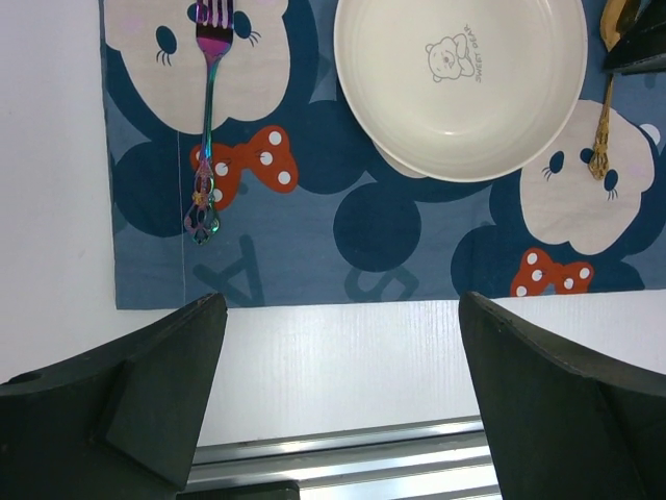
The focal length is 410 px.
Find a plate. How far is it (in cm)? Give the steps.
Location: (461, 89)
Edges: (343, 91), (580, 91)
Apparent size = 580 - 343 = 237 px
True size: about 18.8 cm
Depth = focal length * true size / apparent size = 410 * 18.8 / 237 = 32.5 cm
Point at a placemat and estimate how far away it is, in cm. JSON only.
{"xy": [327, 226], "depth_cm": 32.3}
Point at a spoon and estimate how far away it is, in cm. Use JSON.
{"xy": [618, 18], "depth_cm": 33.0}
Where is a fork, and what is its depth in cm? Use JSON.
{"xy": [213, 21], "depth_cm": 29.4}
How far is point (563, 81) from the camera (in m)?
0.322
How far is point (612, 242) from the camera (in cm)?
36.5
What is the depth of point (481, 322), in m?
0.125
